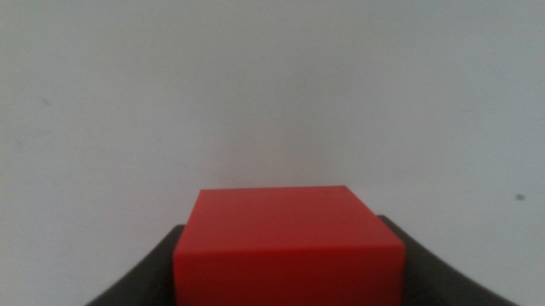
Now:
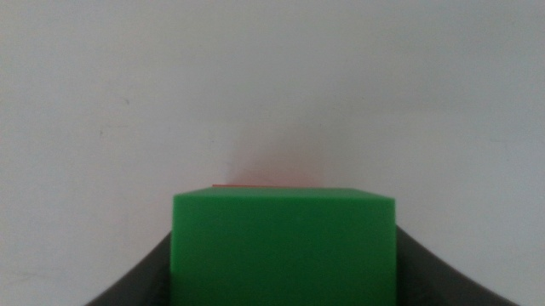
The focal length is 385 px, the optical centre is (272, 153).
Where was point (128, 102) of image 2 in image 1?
[69, 118]
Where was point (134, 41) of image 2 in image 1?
[64, 42]
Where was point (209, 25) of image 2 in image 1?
[154, 16]
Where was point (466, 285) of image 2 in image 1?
on the gripper
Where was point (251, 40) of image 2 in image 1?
[207, 31]
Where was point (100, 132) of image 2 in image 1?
[42, 156]
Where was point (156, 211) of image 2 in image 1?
[122, 237]
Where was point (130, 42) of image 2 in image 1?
[60, 44]
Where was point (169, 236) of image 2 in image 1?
on the gripper
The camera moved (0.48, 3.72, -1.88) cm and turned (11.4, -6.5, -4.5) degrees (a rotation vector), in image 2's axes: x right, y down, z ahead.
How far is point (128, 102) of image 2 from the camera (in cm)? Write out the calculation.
In image 1: (69, 118)
Lens distortion: small
With the camera's turn undone = (69, 118) rotated by (-11.4, 6.5, 4.5) degrees = (122, 181)
Shift in y = 181 − 102 = 79 px
Pixels from centre = 181 − 153 = 28 px
Depth = (focal length × move down − pixels from centre × move ahead) / shift = (385 × 3.72 − 28 × (-1.88)) / 79 = (1432.2 − (-52.64)) / 79 = 1484.84 / 79 = 18.8 cm
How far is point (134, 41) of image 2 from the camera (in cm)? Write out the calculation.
In image 1: (64, 42)
Lens distortion: small
With the camera's turn undone = (64, 42) rotated by (-11.4, 6.5, 4.5) degrees = (130, 112)
Shift in y = 112 − 41 = 71 px
Pixels from centre = 112 − 153 = -41 px
Depth = (focal length × move down − pixels from centre × move ahead) / shift = (385 × 3.72 − (-41) × (-1.88)) / 71 = (1432.2 − 77.08) / 71 = 1355.12 / 71 = 19.1 cm
